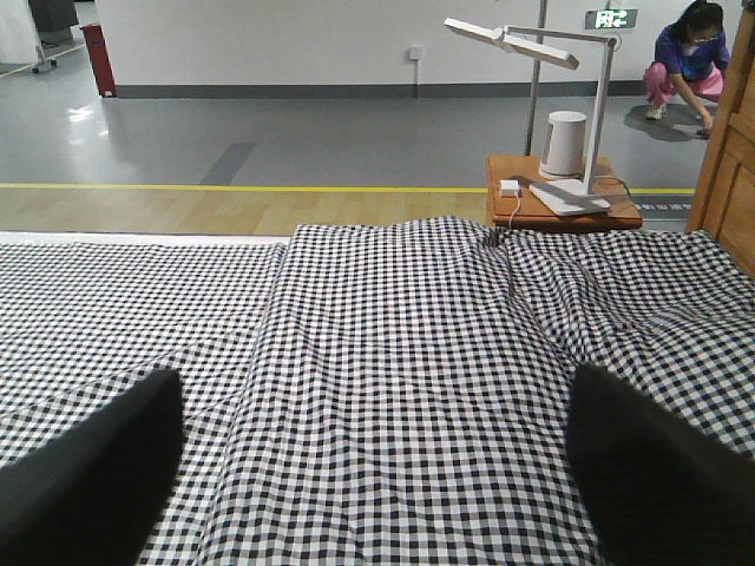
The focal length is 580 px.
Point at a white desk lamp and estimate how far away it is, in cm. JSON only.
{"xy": [530, 46], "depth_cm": 133.6}
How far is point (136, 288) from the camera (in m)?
1.358
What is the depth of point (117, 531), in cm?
9.2
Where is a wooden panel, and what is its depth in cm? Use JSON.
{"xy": [730, 155], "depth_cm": 131.9}
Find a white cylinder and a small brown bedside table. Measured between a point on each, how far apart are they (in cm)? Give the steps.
White cylinder: at (568, 144), depth ≈ 179.0 cm
Small brown bedside table: at (537, 210), depth ≈ 165.2 cm
Gap in the image plane ≈ 25.3 cm
Depth gap = 179.0 - 165.2 = 13.8 cm
Straight-line distance = √(gap in the image plane² + depth gap²) = √(25.3² + 13.8²) = 28.8 cm
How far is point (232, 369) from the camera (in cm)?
108.6
